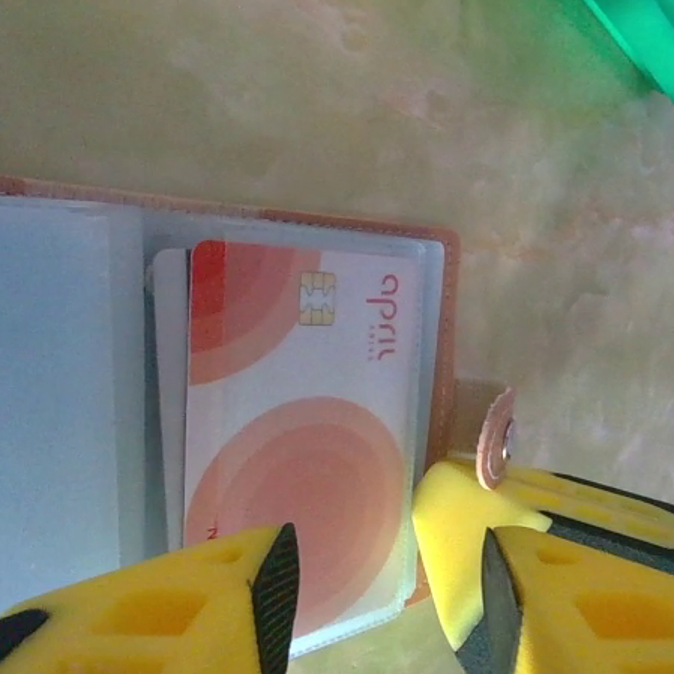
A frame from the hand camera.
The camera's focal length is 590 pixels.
Scanning the image right to left, which of the red-spotted card at (294, 427) or the sleeve at (427, 410) would the arm reach last? -> the red-spotted card
Someone named the side of the red-spotted card at (294, 427) that the sleeve at (427, 410) is on and got it right. Which side did they name, right or left? -> right
